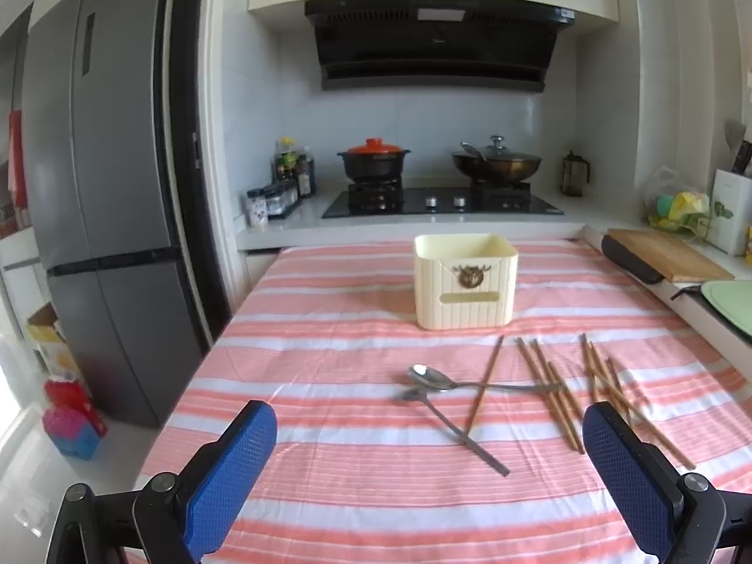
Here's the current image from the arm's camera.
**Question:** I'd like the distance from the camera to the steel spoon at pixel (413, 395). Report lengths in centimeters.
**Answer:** Approx. 45.8cm

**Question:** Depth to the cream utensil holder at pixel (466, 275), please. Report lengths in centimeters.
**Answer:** Approx. 55.5cm

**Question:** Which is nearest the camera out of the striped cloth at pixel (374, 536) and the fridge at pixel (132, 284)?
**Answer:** The striped cloth

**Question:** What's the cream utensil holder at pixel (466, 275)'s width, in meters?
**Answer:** Approx. 0.160m

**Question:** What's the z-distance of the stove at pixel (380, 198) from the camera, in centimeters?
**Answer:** Approx. 116.7cm

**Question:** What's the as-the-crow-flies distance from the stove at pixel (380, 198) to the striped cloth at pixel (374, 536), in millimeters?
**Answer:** Approx. 1053mm

